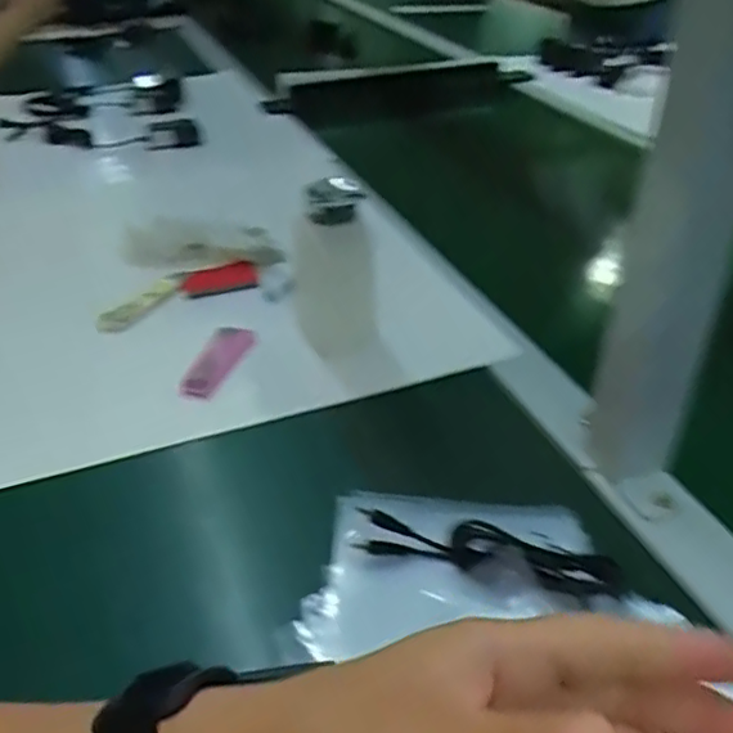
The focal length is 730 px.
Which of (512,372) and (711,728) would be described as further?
(512,372)

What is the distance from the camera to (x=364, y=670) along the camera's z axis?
0.197 m

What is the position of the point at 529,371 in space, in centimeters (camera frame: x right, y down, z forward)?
(13.0, 0.4, 58.5)

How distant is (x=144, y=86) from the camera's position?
3.814 feet

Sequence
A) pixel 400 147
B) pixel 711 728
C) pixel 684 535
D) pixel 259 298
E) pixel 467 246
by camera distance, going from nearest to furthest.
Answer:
pixel 711 728, pixel 684 535, pixel 259 298, pixel 400 147, pixel 467 246

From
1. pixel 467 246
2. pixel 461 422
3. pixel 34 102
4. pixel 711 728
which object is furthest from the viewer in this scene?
pixel 467 246

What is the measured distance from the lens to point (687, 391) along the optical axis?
1.461ft

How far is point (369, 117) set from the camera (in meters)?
1.238

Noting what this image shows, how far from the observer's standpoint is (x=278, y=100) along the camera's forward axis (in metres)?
1.169

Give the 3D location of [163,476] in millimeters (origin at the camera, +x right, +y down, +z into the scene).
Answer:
(-136, 74, 490)

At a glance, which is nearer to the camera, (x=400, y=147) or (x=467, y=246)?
(x=400, y=147)

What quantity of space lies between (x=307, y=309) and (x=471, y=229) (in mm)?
1032

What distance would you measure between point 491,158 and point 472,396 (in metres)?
1.016

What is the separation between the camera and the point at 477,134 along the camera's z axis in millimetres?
1381

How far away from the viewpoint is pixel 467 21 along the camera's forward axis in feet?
6.830

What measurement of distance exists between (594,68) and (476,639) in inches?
51.92

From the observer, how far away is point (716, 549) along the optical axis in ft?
1.593

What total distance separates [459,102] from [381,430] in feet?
3.100

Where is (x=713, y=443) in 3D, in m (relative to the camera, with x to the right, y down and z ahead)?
(0.223, 0.049, 0.472)

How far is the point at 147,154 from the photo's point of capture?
0.991 meters

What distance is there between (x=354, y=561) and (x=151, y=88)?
984 millimetres

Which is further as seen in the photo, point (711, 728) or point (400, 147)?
point (400, 147)

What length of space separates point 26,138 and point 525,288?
1191 millimetres
